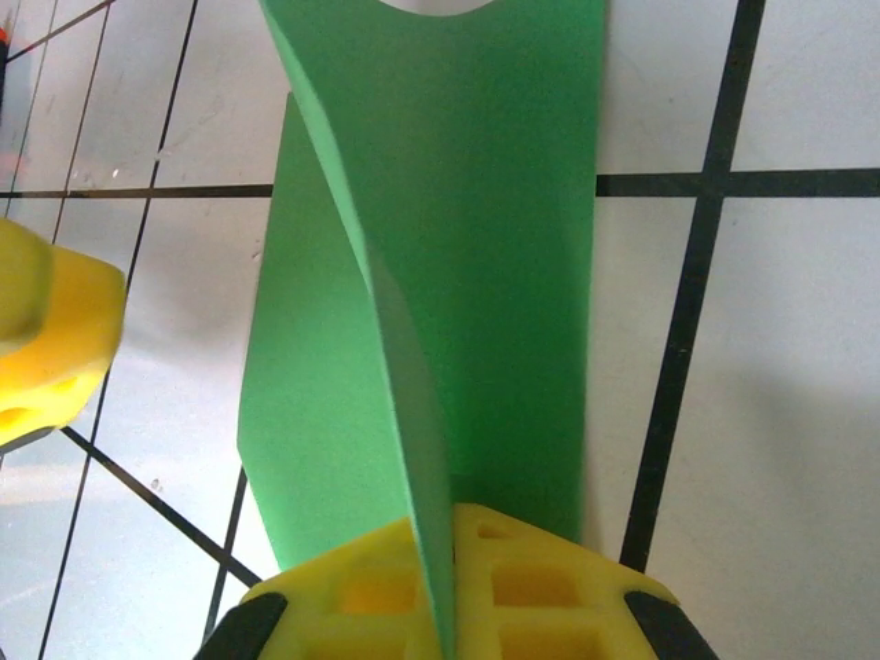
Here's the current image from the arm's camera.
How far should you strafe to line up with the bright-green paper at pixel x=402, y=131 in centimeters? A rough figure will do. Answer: left: 1 cm
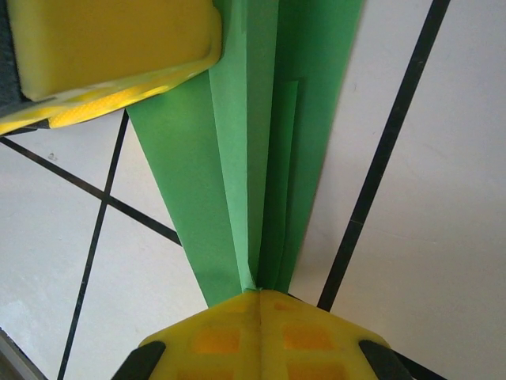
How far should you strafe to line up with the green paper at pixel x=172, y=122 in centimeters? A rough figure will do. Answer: left: 3 cm
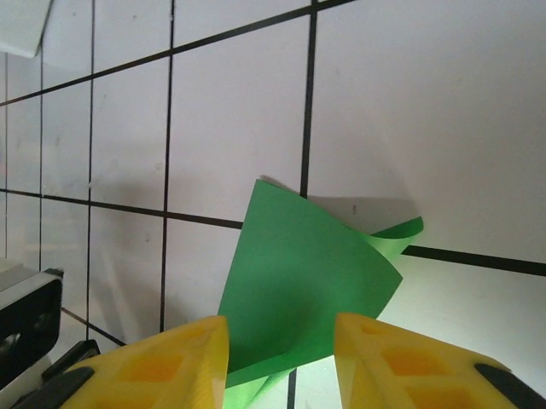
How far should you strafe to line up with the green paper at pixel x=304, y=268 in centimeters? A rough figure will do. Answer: right: 1 cm
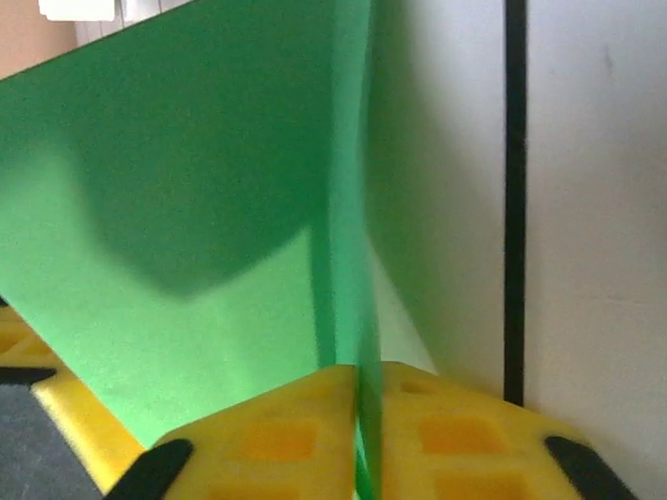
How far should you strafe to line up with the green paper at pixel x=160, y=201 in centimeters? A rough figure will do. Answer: left: 4 cm
